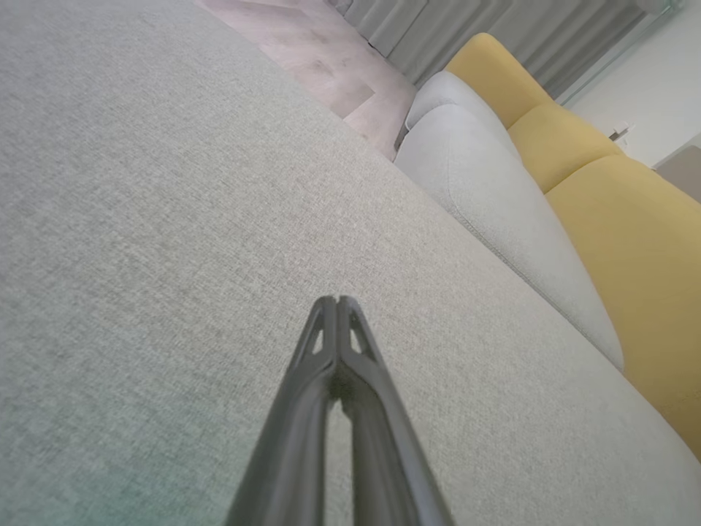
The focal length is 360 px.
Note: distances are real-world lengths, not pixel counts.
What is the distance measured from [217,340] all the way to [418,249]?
189 mm

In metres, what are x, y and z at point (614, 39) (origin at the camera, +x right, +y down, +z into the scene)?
(2.163, -1.838, 2.981)

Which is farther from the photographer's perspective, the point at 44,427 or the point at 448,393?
the point at 448,393

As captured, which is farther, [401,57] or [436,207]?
[401,57]

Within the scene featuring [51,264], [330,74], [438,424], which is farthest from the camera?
[330,74]

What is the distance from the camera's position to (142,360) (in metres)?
0.118

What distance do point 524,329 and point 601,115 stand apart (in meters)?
2.750

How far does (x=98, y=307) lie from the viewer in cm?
11.9

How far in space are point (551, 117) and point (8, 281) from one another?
100.33 inches

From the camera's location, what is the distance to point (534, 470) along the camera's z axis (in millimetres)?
211

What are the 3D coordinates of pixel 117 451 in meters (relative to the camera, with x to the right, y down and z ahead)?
(-0.071, 0.058, 0.101)

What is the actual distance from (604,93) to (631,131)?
76.5 centimetres

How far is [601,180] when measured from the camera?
4.470 ft

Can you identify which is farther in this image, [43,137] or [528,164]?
[528,164]

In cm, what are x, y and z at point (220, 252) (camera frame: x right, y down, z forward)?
(-6.0, -0.5, 16.3)

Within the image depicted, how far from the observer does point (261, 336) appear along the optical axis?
0.151 metres

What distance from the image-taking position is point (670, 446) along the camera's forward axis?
0.425 metres

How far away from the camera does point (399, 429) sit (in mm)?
64

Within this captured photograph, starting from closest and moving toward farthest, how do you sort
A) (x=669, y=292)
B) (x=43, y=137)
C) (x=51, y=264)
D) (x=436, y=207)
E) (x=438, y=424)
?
(x=51, y=264), (x=43, y=137), (x=438, y=424), (x=436, y=207), (x=669, y=292)

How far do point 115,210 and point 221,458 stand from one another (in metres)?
0.107

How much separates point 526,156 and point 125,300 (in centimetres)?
224.8

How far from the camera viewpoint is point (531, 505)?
0.193m

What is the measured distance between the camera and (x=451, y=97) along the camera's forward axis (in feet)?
5.496
